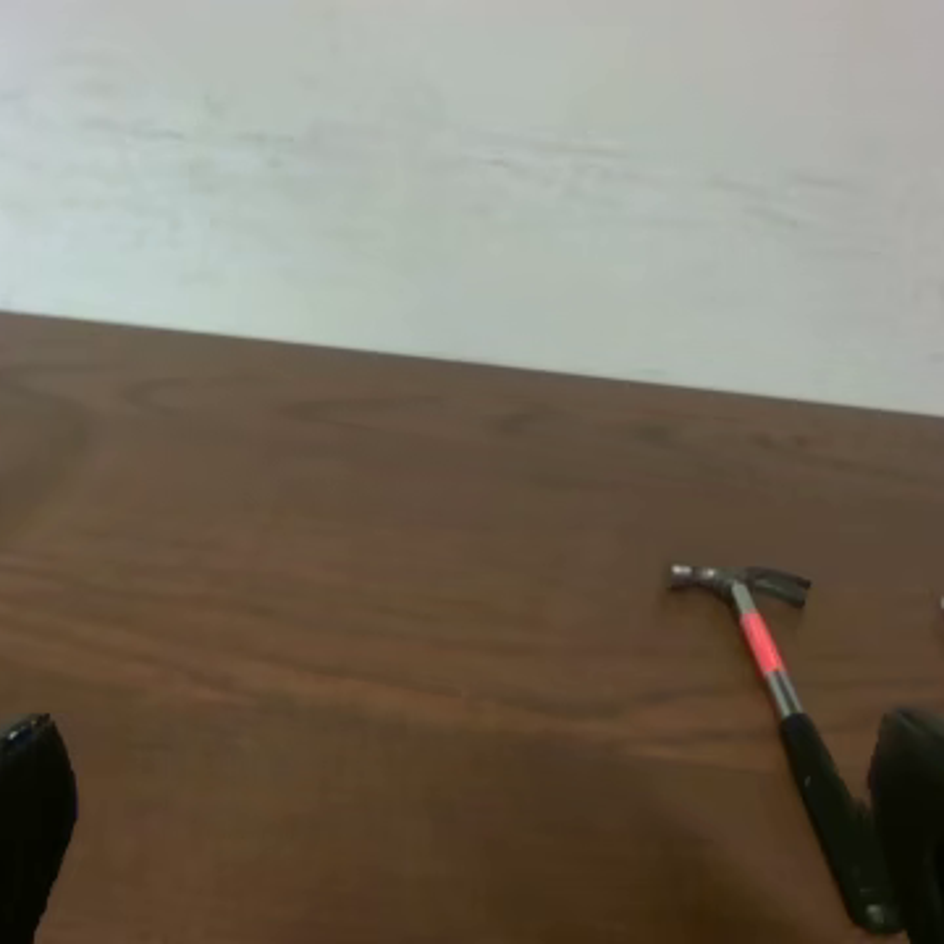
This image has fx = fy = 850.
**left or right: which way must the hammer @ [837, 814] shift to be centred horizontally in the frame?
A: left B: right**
A

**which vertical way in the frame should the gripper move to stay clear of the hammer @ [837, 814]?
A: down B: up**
B

